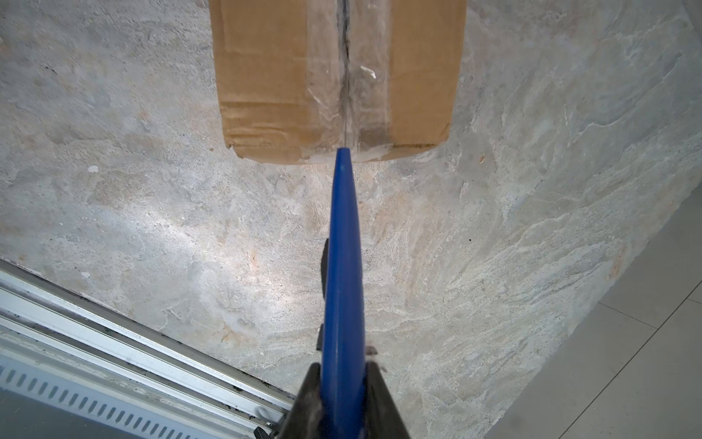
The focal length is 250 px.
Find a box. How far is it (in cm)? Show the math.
Position in the image: (337, 74)
Edge pixels: (216, 81), (456, 81)
Size in pixels = 456 - 216 = 240 px
True size ≈ 12.7 cm
Distance from the camera = focal length · true size / size in pixels = 250 · 12.7 / 240 = 13.2 cm
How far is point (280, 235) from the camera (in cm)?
30.1
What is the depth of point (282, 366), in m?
0.34
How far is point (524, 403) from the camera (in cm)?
44.7
